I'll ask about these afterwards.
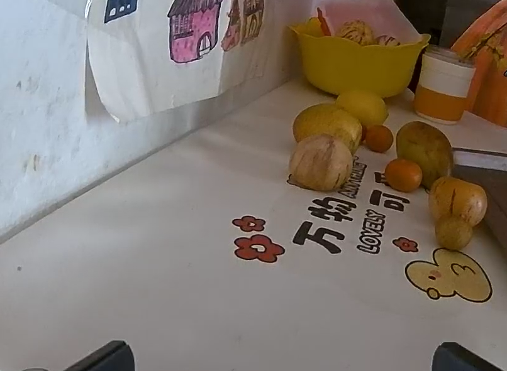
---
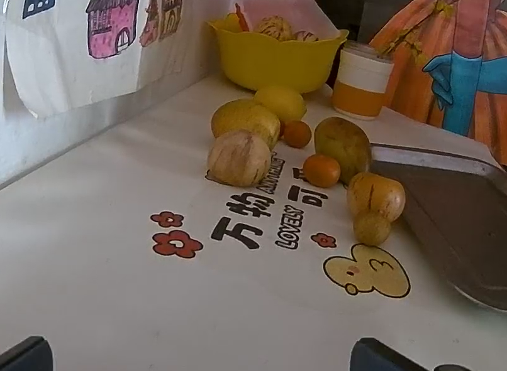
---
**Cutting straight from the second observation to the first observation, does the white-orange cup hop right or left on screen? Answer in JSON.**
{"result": "right"}

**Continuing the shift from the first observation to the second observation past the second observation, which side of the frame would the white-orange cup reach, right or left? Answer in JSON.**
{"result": "left"}

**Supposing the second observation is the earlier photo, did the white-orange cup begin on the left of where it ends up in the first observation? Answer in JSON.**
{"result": "yes"}

